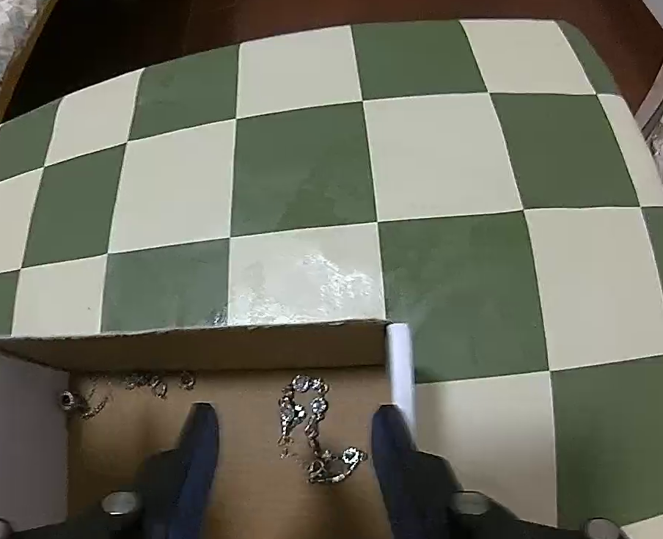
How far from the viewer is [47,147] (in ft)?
0.919

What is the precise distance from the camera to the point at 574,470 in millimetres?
170

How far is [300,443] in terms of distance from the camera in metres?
0.189

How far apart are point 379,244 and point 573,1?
3.616ft

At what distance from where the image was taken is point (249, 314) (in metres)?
0.215

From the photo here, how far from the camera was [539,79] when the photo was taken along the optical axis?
24.4cm

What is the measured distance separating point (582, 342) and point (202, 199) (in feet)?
0.692

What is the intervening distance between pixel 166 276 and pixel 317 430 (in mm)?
112

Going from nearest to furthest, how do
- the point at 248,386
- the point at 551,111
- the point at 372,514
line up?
the point at 372,514 → the point at 248,386 → the point at 551,111

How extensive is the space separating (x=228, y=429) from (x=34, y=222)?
197 millimetres

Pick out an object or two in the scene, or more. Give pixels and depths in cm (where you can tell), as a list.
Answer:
- silver chain [314, 430]
- box [19, 427]: 16.6 cm

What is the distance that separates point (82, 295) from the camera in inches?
9.12

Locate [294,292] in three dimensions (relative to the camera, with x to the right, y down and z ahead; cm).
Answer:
(-1.8, 1.1, 21.6)

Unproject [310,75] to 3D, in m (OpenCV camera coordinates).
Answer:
(-0.011, -0.121, 0.264)

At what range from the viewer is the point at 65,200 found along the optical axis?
0.259 m

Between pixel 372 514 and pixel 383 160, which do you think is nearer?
pixel 372 514

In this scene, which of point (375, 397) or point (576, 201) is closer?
point (375, 397)

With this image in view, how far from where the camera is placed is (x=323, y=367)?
0.195 metres
